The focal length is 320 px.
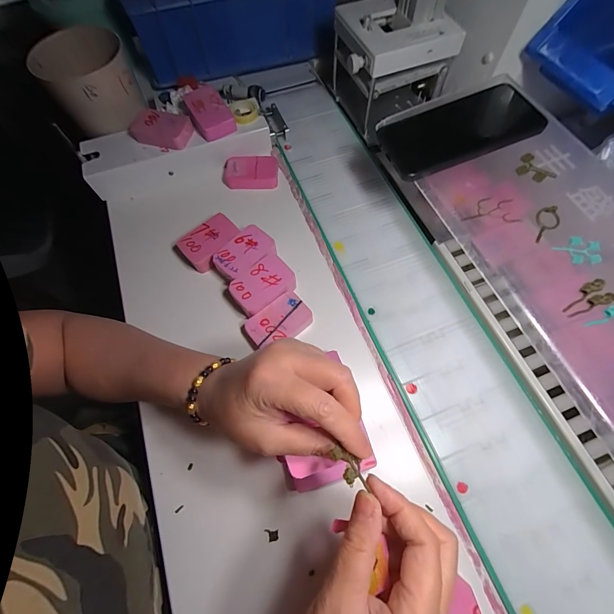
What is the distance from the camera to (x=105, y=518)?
22.6cm

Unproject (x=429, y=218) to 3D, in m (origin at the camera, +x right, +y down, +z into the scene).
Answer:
(0.161, -0.116, 0.416)

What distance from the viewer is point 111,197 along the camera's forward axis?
0.448 metres

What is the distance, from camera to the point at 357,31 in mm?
424

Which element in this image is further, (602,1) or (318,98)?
(318,98)

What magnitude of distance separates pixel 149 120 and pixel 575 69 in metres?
0.511

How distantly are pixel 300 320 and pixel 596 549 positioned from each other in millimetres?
330

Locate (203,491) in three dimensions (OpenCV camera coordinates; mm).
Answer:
(-100, 178, 306)

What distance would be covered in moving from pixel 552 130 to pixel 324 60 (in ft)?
1.413

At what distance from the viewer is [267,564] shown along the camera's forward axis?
11.04 inches

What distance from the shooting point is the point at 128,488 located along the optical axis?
0.833 feet

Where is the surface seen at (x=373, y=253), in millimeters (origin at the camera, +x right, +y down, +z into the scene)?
(84, -67, 399)

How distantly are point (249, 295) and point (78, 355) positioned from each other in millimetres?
171

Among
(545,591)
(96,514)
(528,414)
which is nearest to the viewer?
(96,514)

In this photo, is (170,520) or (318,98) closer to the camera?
(170,520)

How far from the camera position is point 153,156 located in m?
0.436

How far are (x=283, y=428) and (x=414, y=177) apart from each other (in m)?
0.273

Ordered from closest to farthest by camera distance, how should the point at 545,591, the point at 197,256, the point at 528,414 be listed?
the point at 545,591, the point at 528,414, the point at 197,256

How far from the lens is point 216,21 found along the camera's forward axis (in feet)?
1.731

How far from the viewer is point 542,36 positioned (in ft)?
1.180

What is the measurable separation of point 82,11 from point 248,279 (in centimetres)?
52.1

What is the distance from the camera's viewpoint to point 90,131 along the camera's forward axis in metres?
0.456

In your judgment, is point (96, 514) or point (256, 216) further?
point (256, 216)
